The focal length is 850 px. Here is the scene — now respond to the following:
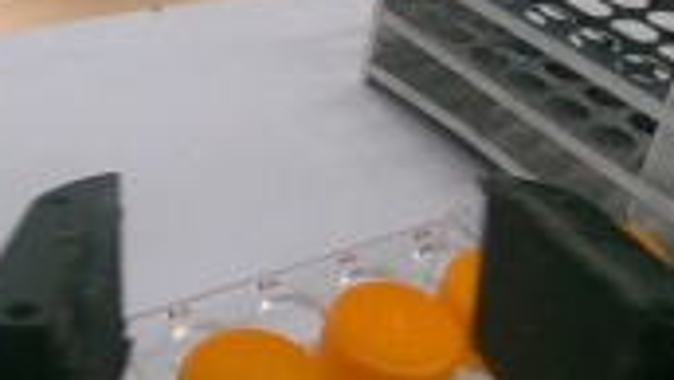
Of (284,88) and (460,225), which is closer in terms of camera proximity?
(460,225)

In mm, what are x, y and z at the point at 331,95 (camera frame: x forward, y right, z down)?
(432, -4, -47)

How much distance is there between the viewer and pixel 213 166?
0.366 meters

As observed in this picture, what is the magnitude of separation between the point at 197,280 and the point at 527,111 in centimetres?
15.4

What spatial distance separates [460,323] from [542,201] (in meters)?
0.039

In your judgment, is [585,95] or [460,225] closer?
[460,225]

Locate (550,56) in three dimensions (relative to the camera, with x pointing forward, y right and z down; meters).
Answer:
(0.381, 0.089, -0.056)

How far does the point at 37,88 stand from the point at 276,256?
15.7 cm

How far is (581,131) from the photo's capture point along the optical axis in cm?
34.9

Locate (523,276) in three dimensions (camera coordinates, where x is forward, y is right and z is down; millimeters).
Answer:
(96, 20, 9)

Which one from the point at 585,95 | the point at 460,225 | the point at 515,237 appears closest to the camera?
the point at 515,237

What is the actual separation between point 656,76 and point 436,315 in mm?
233

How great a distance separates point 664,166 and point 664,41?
0.063m

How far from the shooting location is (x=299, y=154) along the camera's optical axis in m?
0.384

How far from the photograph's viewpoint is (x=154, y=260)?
1.020ft

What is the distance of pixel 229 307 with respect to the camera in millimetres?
198

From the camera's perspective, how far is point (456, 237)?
0.769 ft

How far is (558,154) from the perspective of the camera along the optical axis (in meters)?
0.363

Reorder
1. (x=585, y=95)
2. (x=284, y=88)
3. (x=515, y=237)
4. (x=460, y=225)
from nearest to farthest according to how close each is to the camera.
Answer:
(x=515, y=237), (x=460, y=225), (x=585, y=95), (x=284, y=88)

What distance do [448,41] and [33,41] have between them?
209mm

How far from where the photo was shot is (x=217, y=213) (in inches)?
13.41

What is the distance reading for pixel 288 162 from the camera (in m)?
0.379
